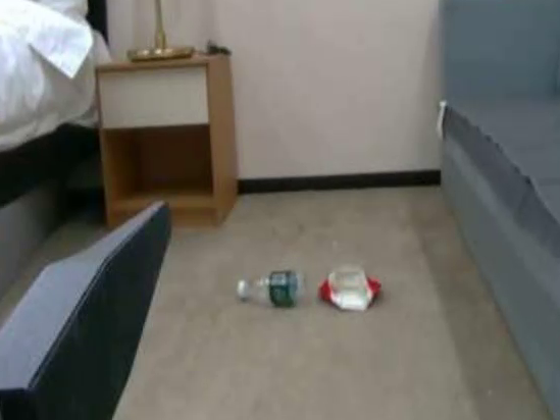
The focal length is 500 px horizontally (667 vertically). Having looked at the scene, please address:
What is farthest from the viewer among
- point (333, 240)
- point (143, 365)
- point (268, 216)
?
point (268, 216)

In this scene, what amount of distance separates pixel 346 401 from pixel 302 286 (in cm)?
36.0

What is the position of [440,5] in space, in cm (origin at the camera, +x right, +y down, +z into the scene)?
(61.7, -59.2, 184.3)

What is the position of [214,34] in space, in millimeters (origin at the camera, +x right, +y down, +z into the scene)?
(-256, -526, 1990)

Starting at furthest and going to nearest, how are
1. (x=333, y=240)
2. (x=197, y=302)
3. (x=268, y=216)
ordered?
1. (x=268, y=216)
2. (x=333, y=240)
3. (x=197, y=302)

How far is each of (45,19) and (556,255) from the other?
140.6cm

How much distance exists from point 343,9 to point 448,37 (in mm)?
419

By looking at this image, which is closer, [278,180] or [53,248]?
[53,248]

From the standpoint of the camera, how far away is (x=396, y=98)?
194.6 centimetres

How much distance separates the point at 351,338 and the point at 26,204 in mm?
1040

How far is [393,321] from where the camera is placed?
3.784ft

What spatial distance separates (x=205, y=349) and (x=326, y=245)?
55.0 cm

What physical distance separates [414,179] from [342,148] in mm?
311

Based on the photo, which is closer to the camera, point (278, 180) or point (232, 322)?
point (232, 322)

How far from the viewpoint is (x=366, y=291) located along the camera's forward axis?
122.1 centimetres

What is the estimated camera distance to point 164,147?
2.07 m

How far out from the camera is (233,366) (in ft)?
3.53

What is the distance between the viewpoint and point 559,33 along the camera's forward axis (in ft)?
5.33

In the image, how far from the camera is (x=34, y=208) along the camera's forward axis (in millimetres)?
1621

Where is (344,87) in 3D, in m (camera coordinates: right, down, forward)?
(0.257, -0.368, 1.965)

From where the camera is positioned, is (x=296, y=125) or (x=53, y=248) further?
(x=296, y=125)

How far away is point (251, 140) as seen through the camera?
6.753ft

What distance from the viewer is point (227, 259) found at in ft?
5.10
